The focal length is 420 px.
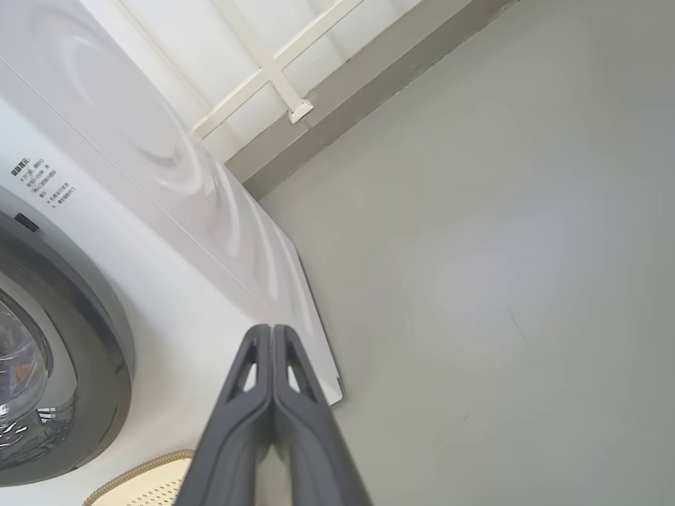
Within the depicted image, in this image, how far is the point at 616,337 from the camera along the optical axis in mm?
463

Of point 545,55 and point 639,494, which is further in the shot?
point 545,55

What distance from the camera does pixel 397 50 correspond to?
106.4 cm

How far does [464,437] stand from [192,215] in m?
0.38

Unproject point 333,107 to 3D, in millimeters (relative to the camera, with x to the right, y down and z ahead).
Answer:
(-13, -359, 1057)

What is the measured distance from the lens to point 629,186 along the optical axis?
56.7cm

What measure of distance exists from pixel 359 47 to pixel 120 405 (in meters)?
1.06

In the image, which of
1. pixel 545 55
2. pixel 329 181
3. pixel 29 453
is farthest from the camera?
pixel 329 181

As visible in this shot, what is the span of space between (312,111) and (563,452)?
2.966 feet

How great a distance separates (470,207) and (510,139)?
146 millimetres

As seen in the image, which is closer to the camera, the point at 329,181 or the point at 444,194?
the point at 444,194

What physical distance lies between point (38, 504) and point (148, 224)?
0.53 metres

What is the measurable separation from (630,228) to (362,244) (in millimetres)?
372

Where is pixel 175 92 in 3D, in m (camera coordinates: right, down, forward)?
(-0.406, -0.409, 1.009)

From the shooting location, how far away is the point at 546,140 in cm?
69.5

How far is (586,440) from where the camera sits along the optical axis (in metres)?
0.42

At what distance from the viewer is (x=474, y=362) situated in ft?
1.72

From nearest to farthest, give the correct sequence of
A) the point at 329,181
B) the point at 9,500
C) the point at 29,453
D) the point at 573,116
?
the point at 29,453
the point at 9,500
the point at 573,116
the point at 329,181

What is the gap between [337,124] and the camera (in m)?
1.07

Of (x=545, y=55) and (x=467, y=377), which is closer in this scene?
(x=467, y=377)

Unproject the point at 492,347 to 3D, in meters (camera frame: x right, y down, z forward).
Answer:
(0.177, 0.111, 0.523)

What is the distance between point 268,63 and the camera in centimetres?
102.2

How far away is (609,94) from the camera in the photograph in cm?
68.5
